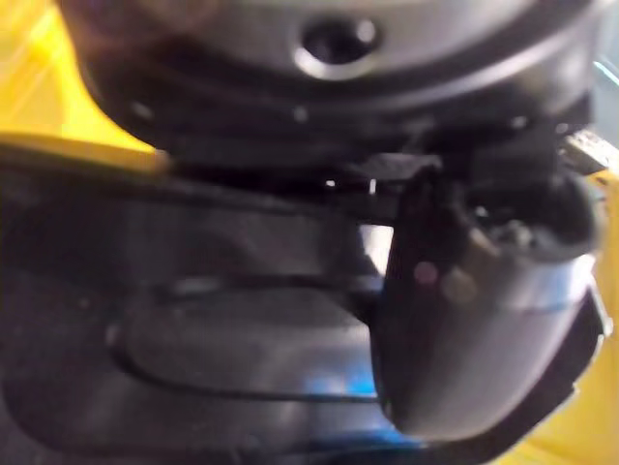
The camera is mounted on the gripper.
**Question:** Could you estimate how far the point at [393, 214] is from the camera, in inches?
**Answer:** Approximately 2.7 inches.

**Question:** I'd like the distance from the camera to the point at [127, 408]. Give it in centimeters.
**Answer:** Around 7.1 centimeters.

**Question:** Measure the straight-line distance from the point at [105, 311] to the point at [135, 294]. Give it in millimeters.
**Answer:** Straight line: 7 millimeters.

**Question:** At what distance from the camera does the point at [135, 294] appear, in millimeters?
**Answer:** 66 millimeters or so.

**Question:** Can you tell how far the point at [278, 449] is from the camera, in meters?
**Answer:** Somewhere near 0.082 meters.

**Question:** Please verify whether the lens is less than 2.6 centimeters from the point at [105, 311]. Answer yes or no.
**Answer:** no

